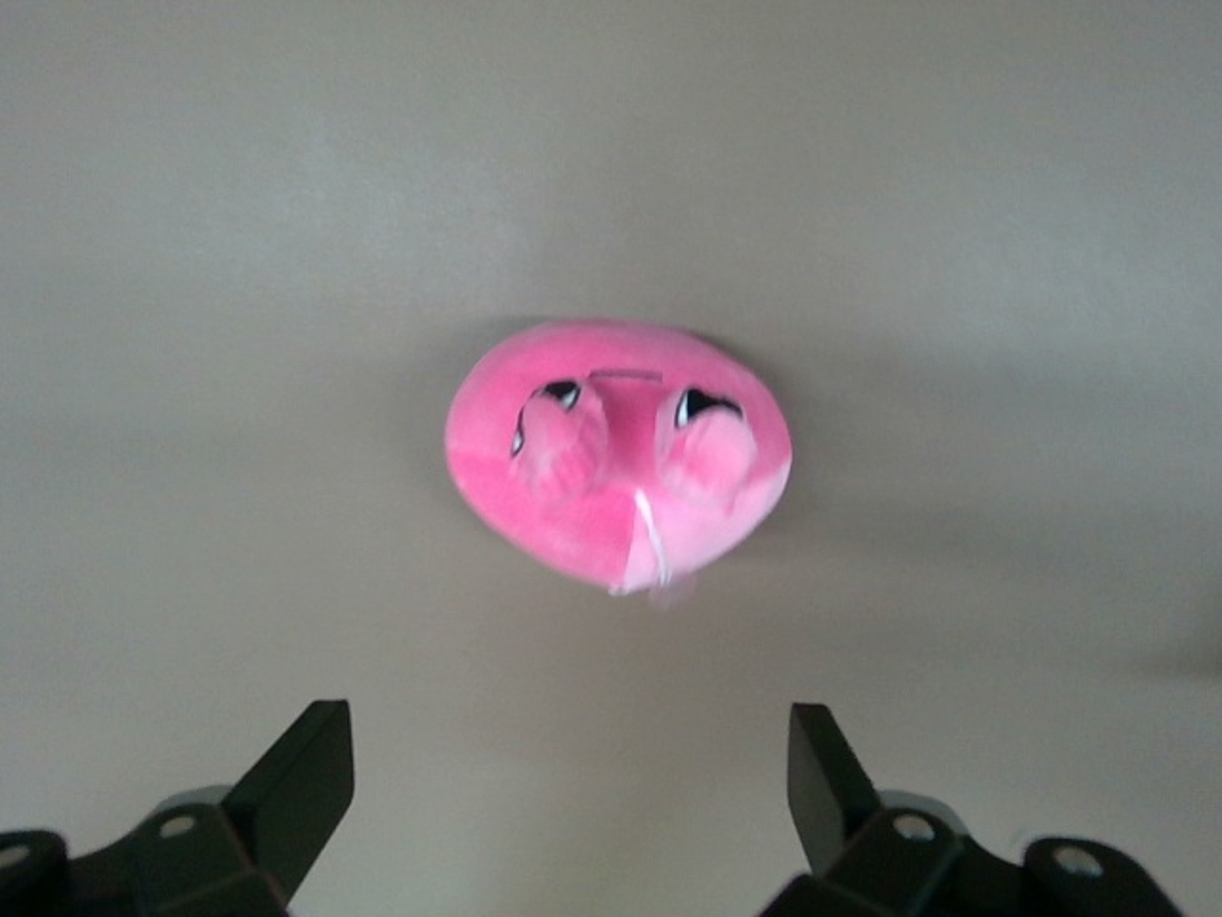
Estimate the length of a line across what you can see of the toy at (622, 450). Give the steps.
Actual span ~ 16.8 cm
Endpoints: (480, 362), (750, 531)
Span in the image = sqrt((750 - 480)**2 + (531 - 362)**2) = 319 px
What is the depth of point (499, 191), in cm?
45.3
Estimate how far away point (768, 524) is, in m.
0.50
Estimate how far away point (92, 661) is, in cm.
53.5
